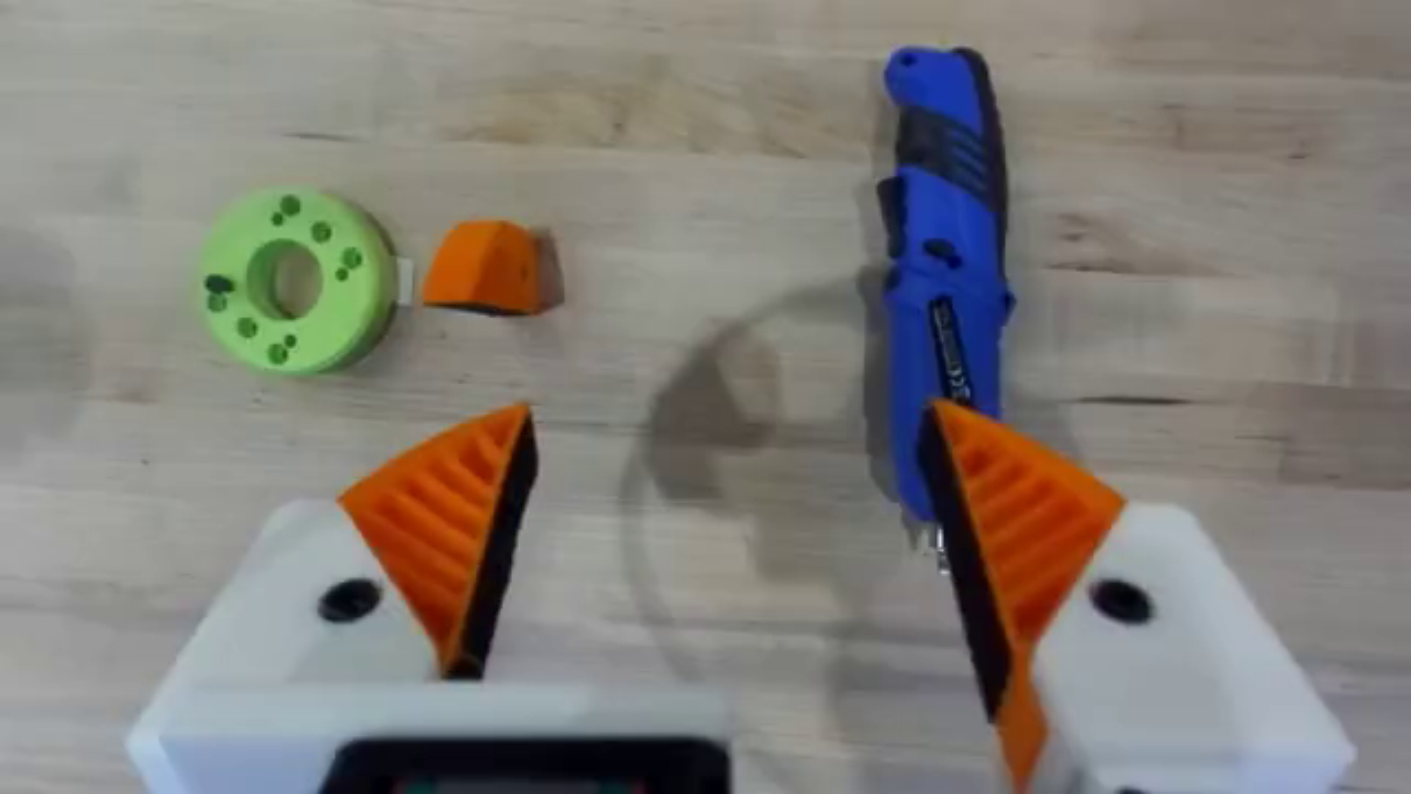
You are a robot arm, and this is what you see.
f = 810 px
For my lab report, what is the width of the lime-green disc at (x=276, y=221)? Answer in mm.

89mm

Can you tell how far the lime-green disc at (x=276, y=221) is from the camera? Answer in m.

0.379m

